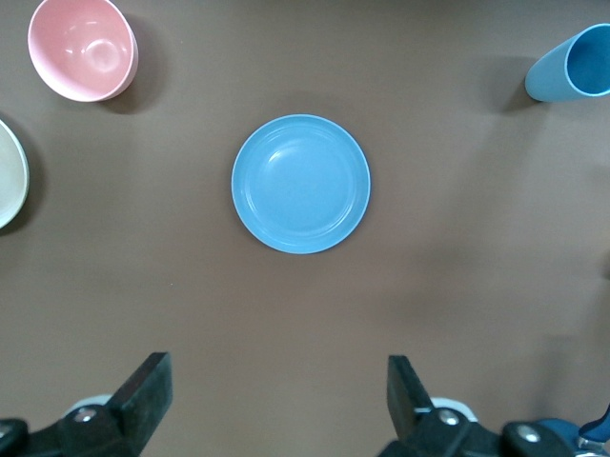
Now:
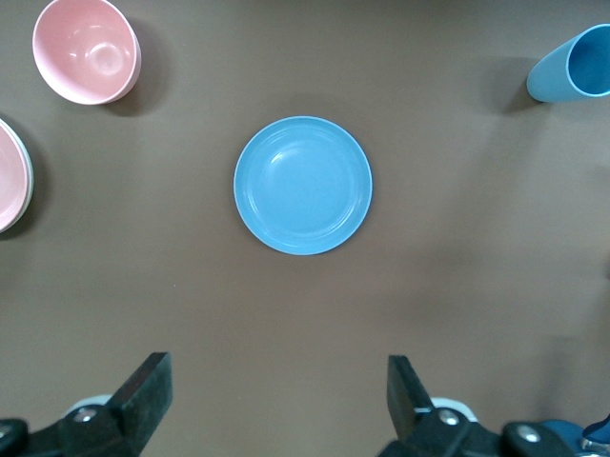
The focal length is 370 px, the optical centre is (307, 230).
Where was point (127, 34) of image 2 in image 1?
[124, 31]
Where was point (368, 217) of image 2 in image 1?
[366, 216]
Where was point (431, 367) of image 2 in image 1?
[428, 366]
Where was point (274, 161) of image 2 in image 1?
[272, 159]
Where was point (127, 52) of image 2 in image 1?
[124, 49]
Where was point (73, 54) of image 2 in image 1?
[69, 51]
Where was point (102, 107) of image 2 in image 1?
[98, 104]
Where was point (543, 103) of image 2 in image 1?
[542, 102]
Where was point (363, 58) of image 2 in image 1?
[362, 56]
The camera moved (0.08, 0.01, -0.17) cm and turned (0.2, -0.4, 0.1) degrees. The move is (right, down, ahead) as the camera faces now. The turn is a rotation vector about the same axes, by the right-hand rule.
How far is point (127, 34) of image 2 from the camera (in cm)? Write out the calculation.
Match in image 1: (124, 31)
Lens distortion: small
Without the rotation = (124, 31) rotated by (-0.2, 0.4, -0.1) degrees = (127, 34)
Shift in x = 127 − 127 = 0 px, too small to triangulate
Depth ≈ 49.7 cm
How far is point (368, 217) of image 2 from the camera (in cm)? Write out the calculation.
Match in image 1: (366, 216)
Lens distortion: small
Without the rotation = (366, 216) rotated by (-0.2, 0.4, -0.1) degrees = (369, 217)
Shift in x = 369 − 368 = 1 px, too small to triangulate
Depth ≈ 55.9 cm
